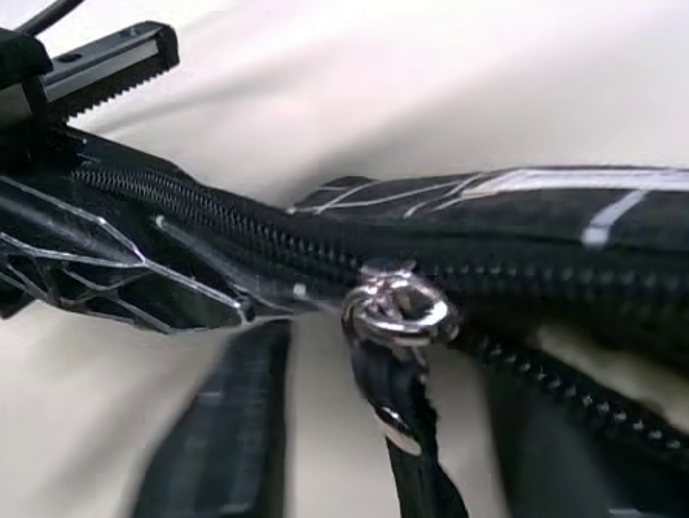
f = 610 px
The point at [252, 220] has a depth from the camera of 8.7 centimetres.
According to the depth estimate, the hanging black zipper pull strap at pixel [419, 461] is 8.2 centimetres from the camera.
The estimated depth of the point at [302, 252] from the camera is 7.8 centimetres.
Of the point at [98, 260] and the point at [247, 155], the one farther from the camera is the point at [247, 155].
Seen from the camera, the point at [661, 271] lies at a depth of 6.1 centimetres.
